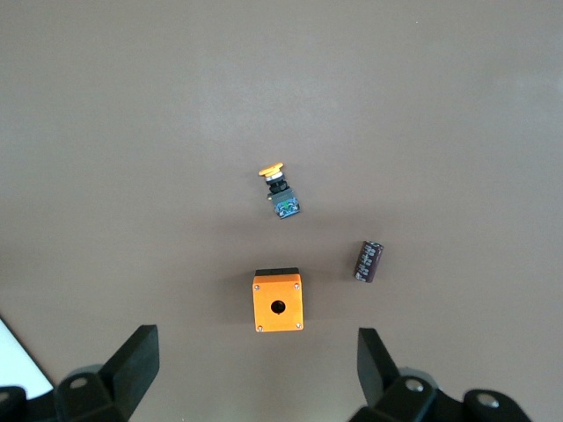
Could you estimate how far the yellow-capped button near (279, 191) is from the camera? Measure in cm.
51.6

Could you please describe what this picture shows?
Two black gripper fingers reach in from the bottom of a view of a plain greyish surface, on which lie an orange box with a round hole, a part with a yellow cap, and a small dark cylinder with light markings.

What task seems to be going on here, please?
The gripper seems to be getting ready to pick up or assemble the small parts on the surface.

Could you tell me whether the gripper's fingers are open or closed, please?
The fingers are spread open.

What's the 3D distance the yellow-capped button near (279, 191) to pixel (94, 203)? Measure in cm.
29.7

